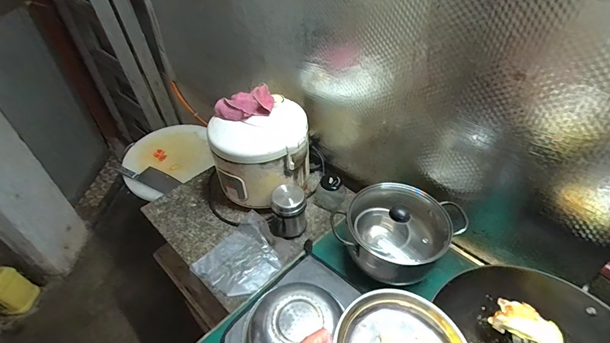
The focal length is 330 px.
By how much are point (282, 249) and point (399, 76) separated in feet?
1.638

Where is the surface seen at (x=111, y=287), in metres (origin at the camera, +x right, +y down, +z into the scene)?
(-1.035, 0.622, 1.763)

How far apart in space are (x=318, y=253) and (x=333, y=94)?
0.415 meters

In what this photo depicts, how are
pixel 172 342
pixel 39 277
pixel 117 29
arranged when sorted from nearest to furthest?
pixel 117 29 → pixel 39 277 → pixel 172 342

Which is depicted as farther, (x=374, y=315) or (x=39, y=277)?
(x=39, y=277)

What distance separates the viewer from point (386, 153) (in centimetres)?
87.3

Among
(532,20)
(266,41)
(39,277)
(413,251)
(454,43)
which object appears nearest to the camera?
(532,20)

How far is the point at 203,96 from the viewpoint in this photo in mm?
1491

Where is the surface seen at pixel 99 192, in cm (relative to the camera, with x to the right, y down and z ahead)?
(-122.1, 12.7, 195.8)

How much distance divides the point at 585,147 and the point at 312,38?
0.606m

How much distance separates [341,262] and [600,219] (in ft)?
1.627

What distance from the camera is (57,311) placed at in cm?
160.3

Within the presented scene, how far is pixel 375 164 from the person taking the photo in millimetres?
930

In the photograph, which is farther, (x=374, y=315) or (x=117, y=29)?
(x=117, y=29)

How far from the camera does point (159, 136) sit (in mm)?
1229

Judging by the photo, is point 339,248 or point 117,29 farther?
point 117,29

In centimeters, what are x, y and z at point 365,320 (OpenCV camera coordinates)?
(9.3, 22.8, 50.4)

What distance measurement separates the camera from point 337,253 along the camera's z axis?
2.646 feet

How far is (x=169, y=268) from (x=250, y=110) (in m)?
0.589

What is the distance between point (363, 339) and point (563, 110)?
48.4 cm

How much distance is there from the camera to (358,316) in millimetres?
493

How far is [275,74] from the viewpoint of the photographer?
3.436 ft

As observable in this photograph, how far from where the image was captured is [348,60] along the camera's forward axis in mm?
779
